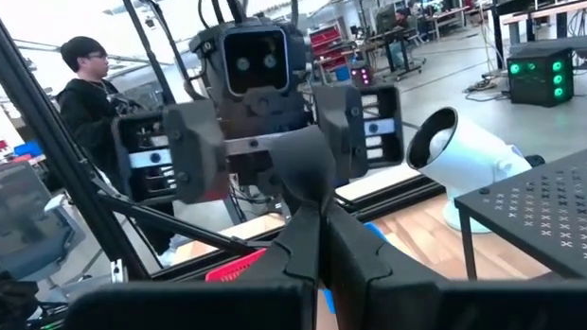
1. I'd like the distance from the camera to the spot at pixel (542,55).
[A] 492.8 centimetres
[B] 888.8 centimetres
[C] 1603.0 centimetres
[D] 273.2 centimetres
D
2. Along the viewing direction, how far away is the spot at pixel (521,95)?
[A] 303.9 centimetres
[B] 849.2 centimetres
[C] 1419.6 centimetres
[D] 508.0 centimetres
A
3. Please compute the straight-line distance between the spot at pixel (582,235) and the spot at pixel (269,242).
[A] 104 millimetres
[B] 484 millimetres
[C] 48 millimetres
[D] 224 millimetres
B
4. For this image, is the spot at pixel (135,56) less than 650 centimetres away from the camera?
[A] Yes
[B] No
A
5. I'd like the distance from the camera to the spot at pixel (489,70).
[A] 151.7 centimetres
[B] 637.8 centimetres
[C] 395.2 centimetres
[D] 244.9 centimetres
C
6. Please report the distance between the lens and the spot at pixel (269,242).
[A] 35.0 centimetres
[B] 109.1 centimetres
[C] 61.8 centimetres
C
